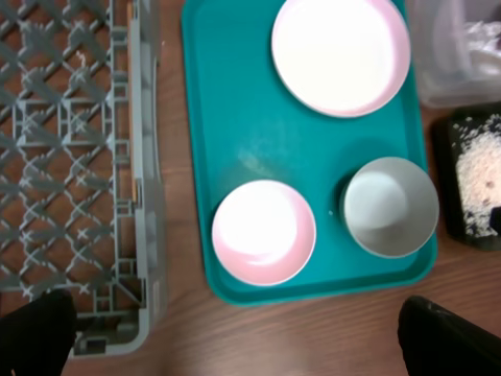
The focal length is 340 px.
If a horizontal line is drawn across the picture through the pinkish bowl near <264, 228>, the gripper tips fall below it.
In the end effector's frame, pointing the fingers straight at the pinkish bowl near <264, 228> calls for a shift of 0.032 meters right and 0.164 meters down.
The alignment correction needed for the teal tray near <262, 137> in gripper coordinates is 0.030 meters right and 0.062 meters down.
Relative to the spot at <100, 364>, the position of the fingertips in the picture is higher.
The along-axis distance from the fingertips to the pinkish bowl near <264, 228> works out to 0.297 meters.
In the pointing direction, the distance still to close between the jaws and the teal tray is 0.355 meters.
